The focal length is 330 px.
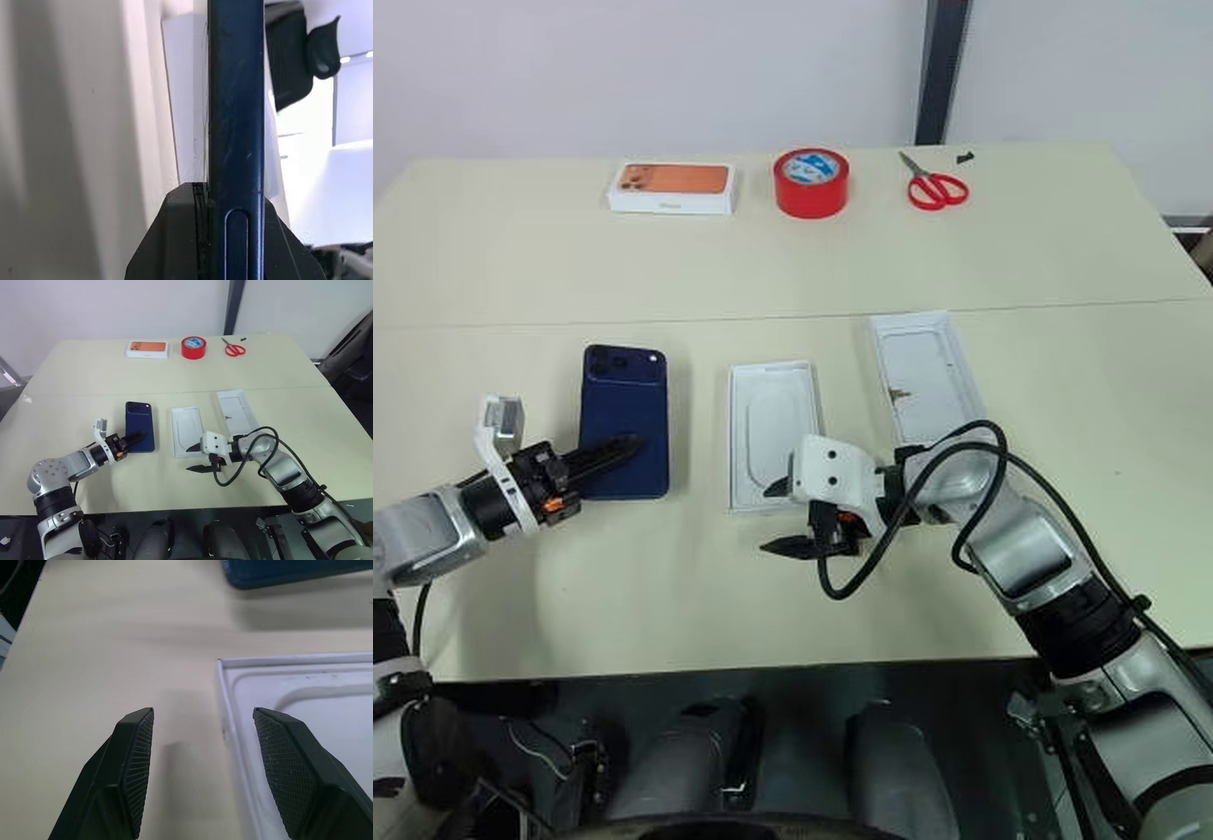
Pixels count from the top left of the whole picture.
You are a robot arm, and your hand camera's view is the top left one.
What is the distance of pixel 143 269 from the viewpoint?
64mm

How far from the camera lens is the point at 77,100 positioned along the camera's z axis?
122mm

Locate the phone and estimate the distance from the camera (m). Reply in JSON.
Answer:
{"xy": [236, 87], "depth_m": 0.059}

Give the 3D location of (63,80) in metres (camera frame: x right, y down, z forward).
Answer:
(-0.043, -0.021, 0.117)

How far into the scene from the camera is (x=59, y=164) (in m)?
0.11

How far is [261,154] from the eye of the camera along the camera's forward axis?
58mm

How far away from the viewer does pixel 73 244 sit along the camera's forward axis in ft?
0.34

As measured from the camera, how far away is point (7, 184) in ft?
0.28

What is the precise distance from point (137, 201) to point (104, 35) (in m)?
0.07

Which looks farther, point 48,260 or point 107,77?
point 107,77

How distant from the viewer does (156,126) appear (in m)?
0.18

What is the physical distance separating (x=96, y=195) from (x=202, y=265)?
0.07 metres

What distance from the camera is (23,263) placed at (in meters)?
0.09

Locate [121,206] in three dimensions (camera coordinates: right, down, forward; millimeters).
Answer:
(-27, 28, 135)

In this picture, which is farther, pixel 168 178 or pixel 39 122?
pixel 168 178

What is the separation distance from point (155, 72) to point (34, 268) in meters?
0.13

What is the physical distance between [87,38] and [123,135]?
43 mm
